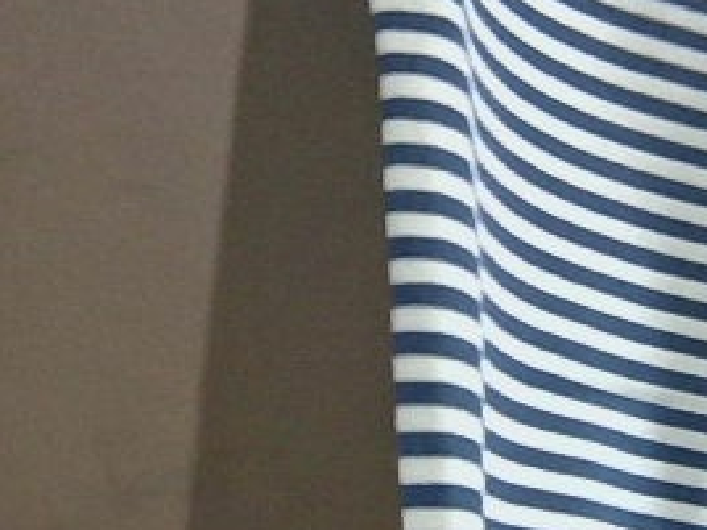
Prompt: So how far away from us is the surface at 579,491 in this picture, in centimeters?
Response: 20

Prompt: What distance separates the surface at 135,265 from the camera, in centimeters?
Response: 20

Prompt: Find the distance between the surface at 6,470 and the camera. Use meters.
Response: 0.20

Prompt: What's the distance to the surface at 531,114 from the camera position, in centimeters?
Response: 21

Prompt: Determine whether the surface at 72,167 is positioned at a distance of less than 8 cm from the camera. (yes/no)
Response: no

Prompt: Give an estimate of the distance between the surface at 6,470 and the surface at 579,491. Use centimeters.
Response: 9

